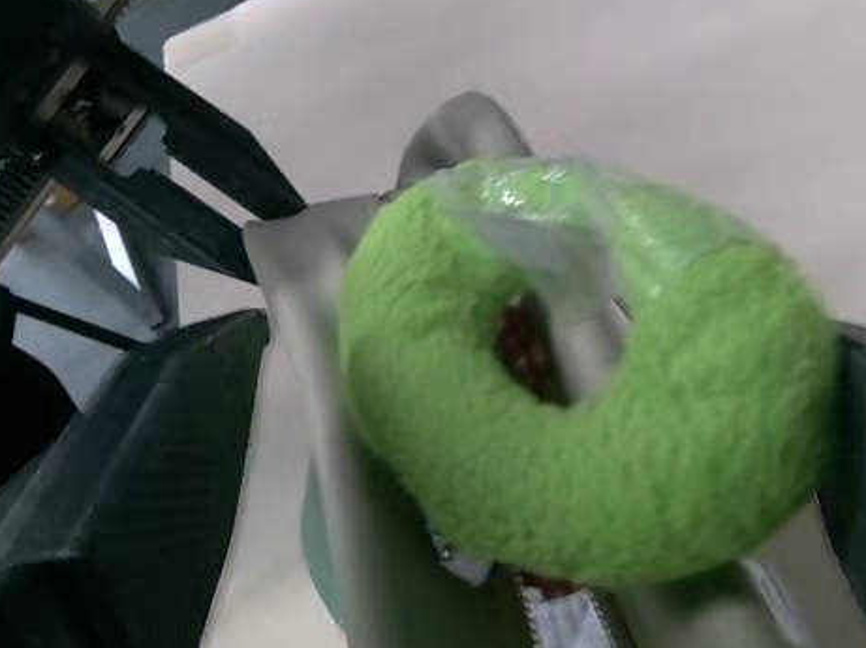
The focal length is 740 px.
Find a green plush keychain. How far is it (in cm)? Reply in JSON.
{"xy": [654, 479], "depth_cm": 7.9}
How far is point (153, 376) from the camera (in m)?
0.07
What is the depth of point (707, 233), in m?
0.09
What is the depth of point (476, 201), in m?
0.10
